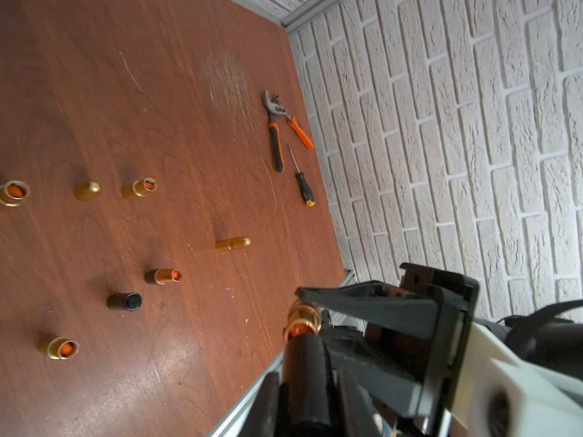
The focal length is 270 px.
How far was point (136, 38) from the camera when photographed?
1.422 feet

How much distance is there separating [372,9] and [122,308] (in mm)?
789

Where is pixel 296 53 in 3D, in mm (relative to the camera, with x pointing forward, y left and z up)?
(821, -20, 457)

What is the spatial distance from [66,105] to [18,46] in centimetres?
6.4

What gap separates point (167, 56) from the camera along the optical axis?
0.470 m

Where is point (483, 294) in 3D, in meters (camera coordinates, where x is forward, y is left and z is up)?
(0.684, -0.507, -0.188)

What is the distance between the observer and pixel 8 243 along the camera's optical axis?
30.0cm

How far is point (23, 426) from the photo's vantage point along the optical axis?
0.288m

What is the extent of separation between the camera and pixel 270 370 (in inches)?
21.67

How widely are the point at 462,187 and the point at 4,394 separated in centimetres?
82.8

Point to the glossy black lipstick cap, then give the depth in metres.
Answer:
[305,365], 0.086 metres

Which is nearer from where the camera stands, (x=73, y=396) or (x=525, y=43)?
(x=73, y=396)

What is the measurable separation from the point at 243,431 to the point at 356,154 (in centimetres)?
78.8

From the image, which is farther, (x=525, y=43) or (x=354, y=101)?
(x=354, y=101)

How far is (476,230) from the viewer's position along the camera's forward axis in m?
0.658

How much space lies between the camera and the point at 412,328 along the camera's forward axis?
0.165 metres

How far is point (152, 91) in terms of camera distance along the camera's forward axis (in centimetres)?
44.2

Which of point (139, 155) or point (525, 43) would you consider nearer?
point (139, 155)
